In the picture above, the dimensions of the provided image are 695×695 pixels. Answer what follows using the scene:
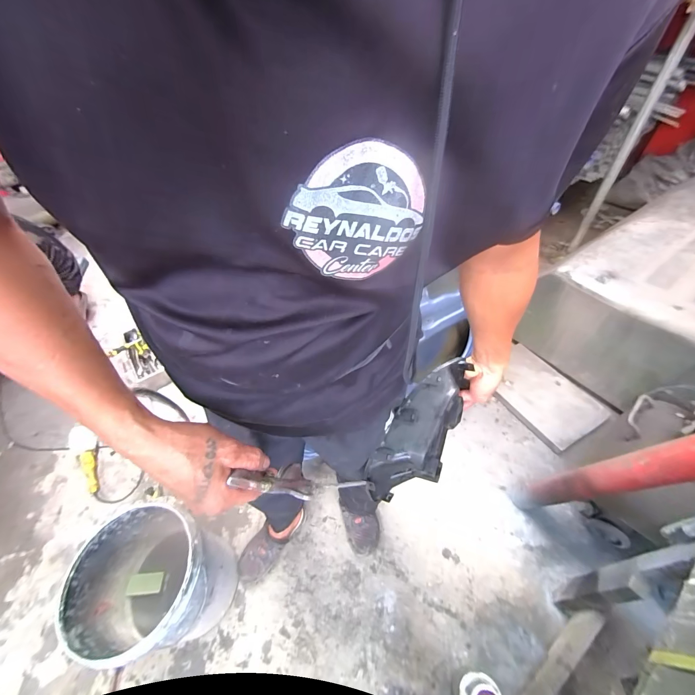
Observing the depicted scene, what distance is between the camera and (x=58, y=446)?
1.292m

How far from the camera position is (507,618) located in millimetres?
882

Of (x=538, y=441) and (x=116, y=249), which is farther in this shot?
(x=538, y=441)

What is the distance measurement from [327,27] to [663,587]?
4.481ft

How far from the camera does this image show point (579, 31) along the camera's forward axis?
0.137 metres

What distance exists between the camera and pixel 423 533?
1033mm

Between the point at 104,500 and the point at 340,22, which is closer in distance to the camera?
the point at 340,22

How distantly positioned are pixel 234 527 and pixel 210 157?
120.5 centimetres

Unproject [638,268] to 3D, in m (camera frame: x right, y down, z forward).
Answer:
(0.985, -0.266, 1.069)

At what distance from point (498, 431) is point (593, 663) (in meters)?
0.640

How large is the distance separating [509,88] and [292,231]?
0.124 m

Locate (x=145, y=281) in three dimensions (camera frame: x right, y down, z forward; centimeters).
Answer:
(-14.0, -4.5, 21.8)

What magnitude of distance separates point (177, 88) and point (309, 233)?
0.079 meters

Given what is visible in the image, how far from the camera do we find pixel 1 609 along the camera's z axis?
0.951m

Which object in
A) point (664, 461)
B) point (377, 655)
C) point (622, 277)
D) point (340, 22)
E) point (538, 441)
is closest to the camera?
point (340, 22)

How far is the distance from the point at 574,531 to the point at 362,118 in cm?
129.6

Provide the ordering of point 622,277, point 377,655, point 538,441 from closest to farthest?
point 377,655 < point 622,277 < point 538,441

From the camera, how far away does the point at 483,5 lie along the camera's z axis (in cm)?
12.8

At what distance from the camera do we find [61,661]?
877 millimetres

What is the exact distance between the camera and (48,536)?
1.077 m

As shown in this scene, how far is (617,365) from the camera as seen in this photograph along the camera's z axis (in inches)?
44.30

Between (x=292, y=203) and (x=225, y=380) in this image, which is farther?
(x=225, y=380)

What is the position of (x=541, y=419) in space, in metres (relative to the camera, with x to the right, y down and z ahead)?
(0.754, 0.281, 1.228)
